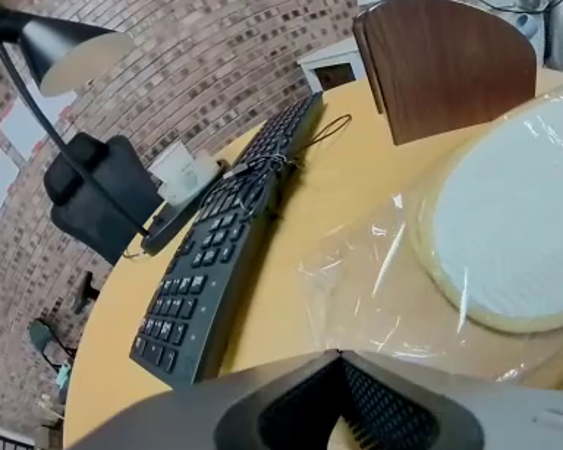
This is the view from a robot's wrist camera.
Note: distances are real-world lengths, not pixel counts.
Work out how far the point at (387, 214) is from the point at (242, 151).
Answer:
The distance of the point at (387, 214) from the point at (242, 151) is about 265 millimetres.
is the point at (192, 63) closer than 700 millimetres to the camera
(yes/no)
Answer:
no
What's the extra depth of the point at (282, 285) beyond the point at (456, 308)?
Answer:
The additional distance from the camera to the point at (282, 285), beyond the point at (456, 308), is 78 millimetres.
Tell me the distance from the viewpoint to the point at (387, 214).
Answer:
By my estimate, the point at (387, 214) is 147 millimetres from the camera.
